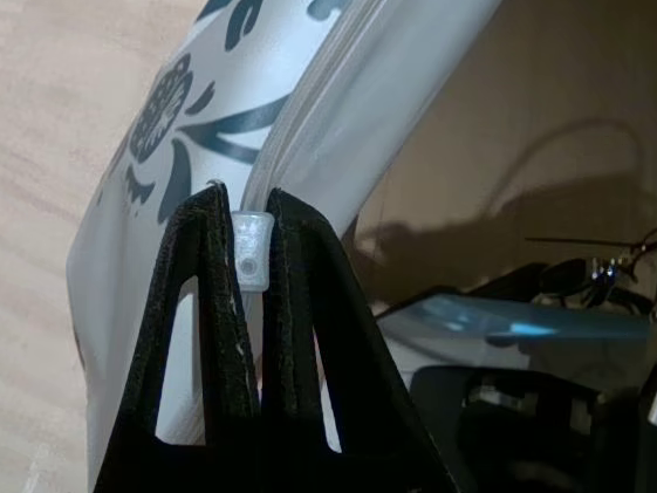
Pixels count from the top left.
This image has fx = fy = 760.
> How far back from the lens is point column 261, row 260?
~11.1 centimetres.
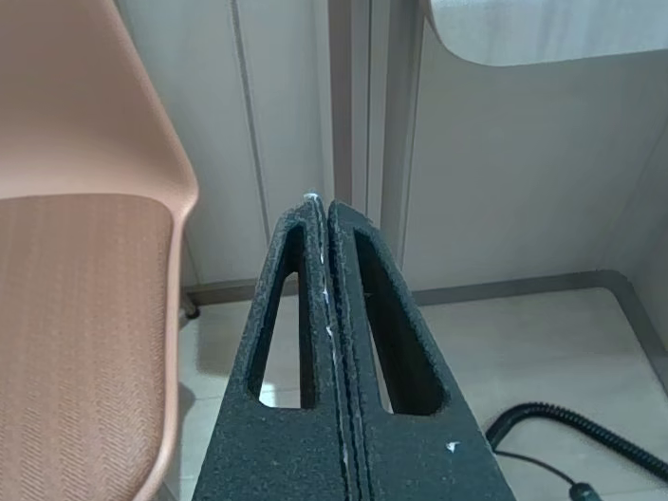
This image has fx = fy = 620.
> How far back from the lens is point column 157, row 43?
~72.5 centimetres.
